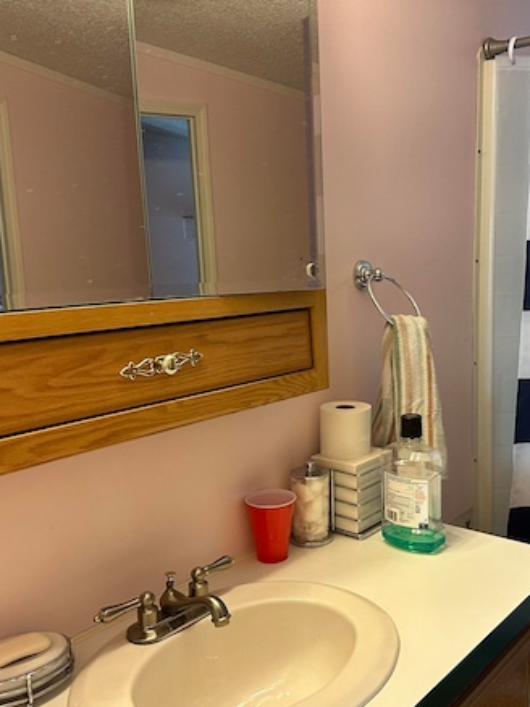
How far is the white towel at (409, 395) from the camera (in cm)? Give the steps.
Endpoints: (393, 315), (444, 476)
Actual size: about 33.4 cm
Apparent size = sqrt((444 - 393)^2 + (476 - 315)^2) = 169 px
Focal length: about 740 px
Distance = focal length * actual size / apparent size = 740 * 33.4 / 169 = 146.2 cm
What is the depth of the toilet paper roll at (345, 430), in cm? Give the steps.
Endpoints: (345, 400), (345, 460)
Actual size: about 11.5 cm
Apparent size = 460 - 400 = 60 px
Distance = focal length * actual size / apparent size = 740 * 11.5 / 60 = 141.8 cm
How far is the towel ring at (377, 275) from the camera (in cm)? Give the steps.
Endpoints: (368, 261), (416, 316)
Actual size: about 15.4 cm
Apparent size = sqrt((416 - 368)^2 + (316 - 261)^2) = 73 px
Distance = focal length * actual size / apparent size = 740 * 15.4 / 73 = 156.1 cm
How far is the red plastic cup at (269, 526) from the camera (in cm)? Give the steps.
Endpoints: (269, 489), (269, 563)
Actual size: about 13.1 cm
Apparent size = 563 - 489 = 74 px
Distance = focal length * actual size / apparent size = 740 * 13.1 / 74 = 131.0 cm
